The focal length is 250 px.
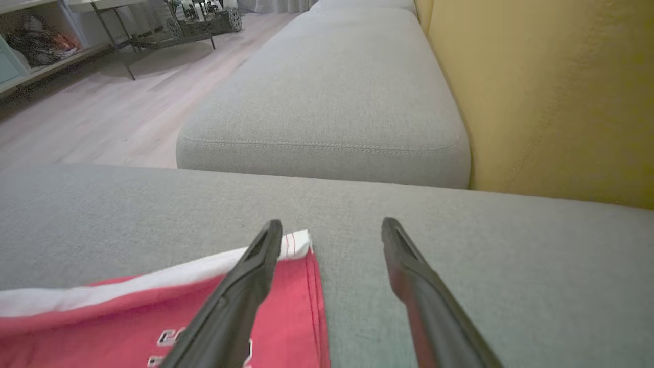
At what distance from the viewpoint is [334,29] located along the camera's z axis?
77.0 cm

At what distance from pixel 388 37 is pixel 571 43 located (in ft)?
1.793

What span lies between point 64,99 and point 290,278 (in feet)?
7.588

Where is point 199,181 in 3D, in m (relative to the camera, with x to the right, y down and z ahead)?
(-0.154, -0.028, 0.302)

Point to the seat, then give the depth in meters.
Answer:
(460, 266), 0.197 meters

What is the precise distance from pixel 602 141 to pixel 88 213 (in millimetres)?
605

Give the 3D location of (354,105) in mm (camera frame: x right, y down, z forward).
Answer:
(49, -177, 448)

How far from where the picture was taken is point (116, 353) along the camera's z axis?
5.72 inches

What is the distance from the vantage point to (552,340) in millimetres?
156

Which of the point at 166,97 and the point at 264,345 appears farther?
the point at 166,97

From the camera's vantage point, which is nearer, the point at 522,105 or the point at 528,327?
the point at 528,327

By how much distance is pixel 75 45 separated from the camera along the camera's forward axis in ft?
5.798

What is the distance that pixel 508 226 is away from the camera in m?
0.227

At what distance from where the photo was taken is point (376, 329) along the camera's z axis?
6.55 inches

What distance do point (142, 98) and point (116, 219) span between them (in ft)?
5.331

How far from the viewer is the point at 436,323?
6.3cm

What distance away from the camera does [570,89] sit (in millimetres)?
277

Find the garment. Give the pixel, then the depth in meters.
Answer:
(128, 317), 0.155 meters

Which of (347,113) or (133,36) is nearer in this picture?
(347,113)

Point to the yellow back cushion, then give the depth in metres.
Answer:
[552, 92], 0.295 metres
